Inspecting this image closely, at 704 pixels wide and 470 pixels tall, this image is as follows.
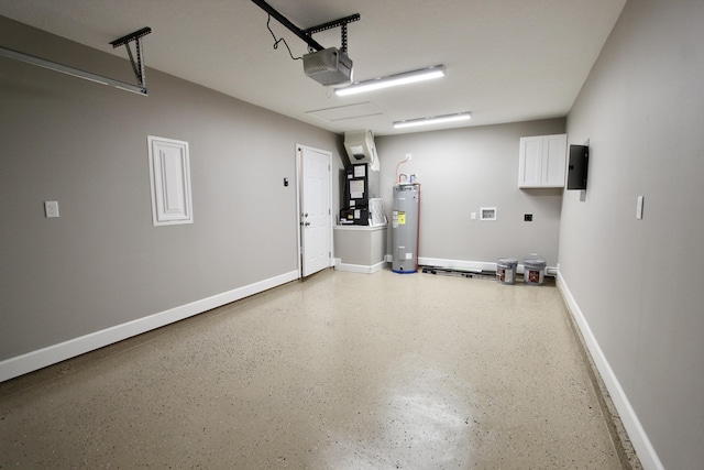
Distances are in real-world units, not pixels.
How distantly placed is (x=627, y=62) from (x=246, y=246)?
13.8ft

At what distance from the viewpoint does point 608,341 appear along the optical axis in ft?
7.34

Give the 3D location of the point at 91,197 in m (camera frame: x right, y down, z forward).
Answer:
(-2.30, -0.33, 2.81)

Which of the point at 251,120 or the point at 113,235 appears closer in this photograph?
the point at 113,235

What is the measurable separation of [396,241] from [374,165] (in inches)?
62.2

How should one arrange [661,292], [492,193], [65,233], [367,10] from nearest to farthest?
[661,292] → [367,10] → [65,233] → [492,193]

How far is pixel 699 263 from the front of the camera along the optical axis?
118 centimetres

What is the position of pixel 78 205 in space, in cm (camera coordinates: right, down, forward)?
(-234, -25, 273)

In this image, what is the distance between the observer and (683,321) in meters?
1.26

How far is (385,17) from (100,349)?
3.72 meters

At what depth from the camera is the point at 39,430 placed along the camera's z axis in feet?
6.32

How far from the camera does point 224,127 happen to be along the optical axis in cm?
401

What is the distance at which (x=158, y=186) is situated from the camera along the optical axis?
10.9 ft

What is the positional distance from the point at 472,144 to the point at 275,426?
551 cm

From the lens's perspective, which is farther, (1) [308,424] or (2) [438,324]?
(2) [438,324]

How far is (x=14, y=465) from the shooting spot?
167 centimetres

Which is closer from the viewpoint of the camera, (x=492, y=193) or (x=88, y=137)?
(x=88, y=137)

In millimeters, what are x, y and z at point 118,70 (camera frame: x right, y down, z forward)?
(-2190, -1535, 2982)

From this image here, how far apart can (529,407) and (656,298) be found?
103 centimetres

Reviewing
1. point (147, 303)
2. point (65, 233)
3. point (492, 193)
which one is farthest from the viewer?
point (492, 193)

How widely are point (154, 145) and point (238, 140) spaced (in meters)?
1.13

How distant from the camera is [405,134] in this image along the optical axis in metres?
6.39

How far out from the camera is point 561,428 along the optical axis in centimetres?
188
